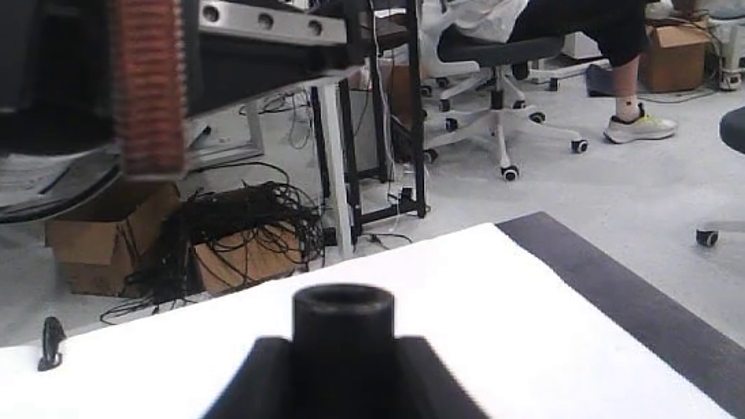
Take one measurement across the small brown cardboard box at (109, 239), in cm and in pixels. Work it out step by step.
Physical span: about 32.4 cm
Endpoints: (46, 239), (155, 239)
Span in the image = 155 - 46 = 109 px
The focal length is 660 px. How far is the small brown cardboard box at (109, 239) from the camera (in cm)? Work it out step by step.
Distance from the camera = focal length * physical span / span in the image = 660 * 32.4 / 109 = 196.2 cm
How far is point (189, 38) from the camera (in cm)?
11.7
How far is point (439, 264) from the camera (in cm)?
75.6
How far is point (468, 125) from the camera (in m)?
2.813
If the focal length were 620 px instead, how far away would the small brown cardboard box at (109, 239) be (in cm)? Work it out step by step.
Distance from the camera = focal length * physical span / span in the image = 620 * 32.4 / 109 = 184.3 cm
